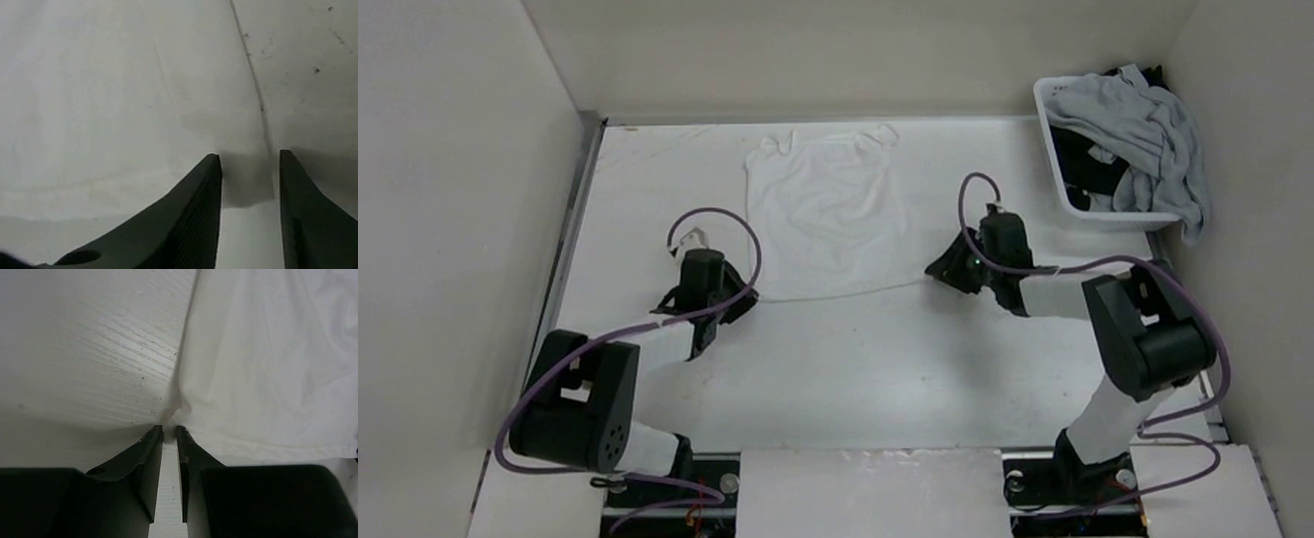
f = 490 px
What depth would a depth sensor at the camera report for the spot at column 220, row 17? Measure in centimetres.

approx. 15 cm

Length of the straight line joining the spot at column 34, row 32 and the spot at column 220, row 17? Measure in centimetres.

approx. 13 cm

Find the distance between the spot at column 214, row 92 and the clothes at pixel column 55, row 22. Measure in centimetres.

approx. 10 cm

